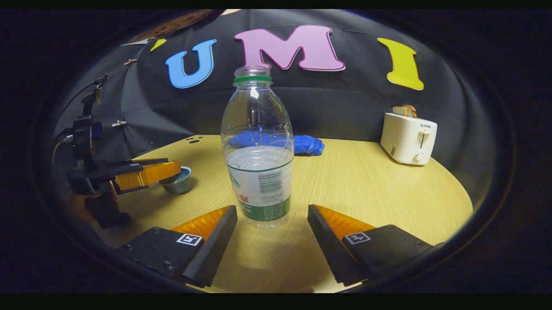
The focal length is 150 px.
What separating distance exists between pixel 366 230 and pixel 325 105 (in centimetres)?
53.6

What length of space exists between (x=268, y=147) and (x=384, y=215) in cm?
21.6

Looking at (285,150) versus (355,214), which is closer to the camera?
(285,150)

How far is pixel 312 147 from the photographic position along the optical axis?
0.408 meters

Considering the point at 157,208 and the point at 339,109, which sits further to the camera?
the point at 339,109

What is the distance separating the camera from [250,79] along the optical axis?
10.6 cm

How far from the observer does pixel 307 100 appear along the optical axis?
524 mm

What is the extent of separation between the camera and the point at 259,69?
0.107 m

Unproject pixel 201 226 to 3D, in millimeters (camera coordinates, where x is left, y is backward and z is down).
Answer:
(58, -93, 64)

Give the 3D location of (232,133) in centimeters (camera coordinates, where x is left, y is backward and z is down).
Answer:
(3.5, -11.6, -2.0)

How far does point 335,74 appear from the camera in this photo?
43.9cm

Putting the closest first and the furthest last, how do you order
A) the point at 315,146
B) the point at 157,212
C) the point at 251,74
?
the point at 251,74 < the point at 157,212 < the point at 315,146

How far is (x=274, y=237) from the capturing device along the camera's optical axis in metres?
0.157

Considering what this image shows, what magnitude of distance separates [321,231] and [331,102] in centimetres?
53.4

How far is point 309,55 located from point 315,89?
15.4 centimetres

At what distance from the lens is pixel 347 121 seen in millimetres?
529

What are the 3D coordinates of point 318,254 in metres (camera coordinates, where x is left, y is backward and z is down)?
(-0.049, -0.127, 0.127)

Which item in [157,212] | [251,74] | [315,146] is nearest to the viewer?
[251,74]

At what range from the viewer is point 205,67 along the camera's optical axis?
1.502 ft

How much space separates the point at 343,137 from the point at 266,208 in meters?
0.531

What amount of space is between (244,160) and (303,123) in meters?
0.502

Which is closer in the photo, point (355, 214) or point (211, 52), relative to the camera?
point (355, 214)

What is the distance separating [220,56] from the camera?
447 mm
